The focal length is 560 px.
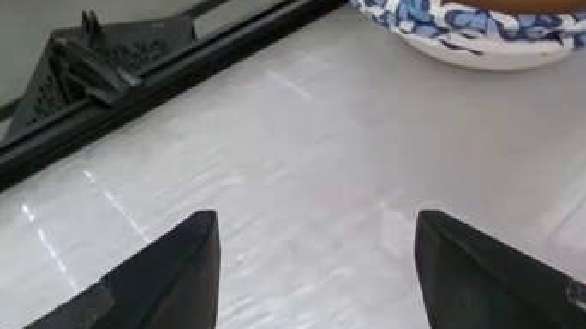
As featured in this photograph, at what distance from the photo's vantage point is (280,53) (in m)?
0.392

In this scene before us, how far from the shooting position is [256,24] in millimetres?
376

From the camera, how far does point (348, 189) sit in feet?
0.987

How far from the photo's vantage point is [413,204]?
29.4 cm

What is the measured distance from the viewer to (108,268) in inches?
10.83

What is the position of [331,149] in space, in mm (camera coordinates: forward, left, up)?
(319, -22, 9)

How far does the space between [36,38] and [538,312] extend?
178.1cm

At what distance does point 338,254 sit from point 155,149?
12.9 cm

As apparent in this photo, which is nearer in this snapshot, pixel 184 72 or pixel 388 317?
pixel 388 317

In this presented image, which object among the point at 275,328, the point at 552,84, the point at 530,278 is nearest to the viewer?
the point at 530,278

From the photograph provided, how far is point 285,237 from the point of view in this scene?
11.15 inches

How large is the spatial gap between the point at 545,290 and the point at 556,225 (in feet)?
0.749

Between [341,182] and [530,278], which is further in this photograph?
[341,182]

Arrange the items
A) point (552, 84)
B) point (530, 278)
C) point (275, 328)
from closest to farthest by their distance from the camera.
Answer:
point (530, 278)
point (275, 328)
point (552, 84)

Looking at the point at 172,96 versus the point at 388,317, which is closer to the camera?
the point at 388,317

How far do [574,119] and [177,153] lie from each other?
23.4cm

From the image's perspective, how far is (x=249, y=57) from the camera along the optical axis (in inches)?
14.99

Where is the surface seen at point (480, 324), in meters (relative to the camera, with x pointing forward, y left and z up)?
(0.082, -0.027, -0.023)

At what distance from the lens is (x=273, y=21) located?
378 mm

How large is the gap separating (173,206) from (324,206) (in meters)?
0.082

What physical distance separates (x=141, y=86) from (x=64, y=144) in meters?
0.058

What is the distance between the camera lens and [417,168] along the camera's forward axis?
0.306 meters

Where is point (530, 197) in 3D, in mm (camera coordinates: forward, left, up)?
(292, -122, -17)
